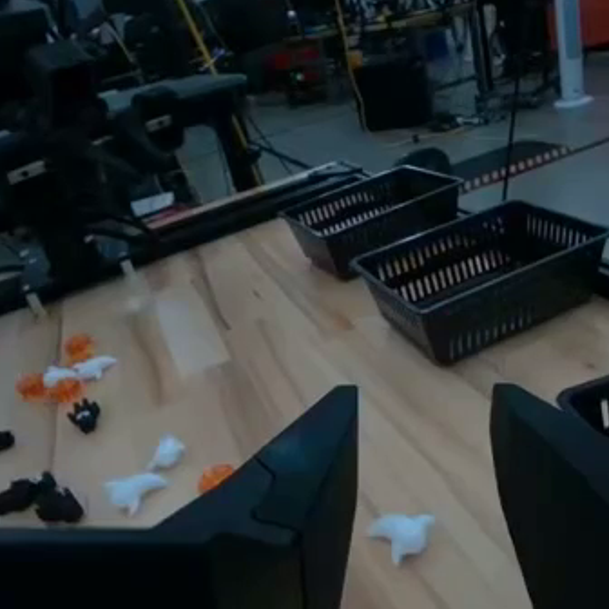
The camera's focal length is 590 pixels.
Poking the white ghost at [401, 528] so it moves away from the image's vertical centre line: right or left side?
Left
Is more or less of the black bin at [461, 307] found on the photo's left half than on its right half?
Less
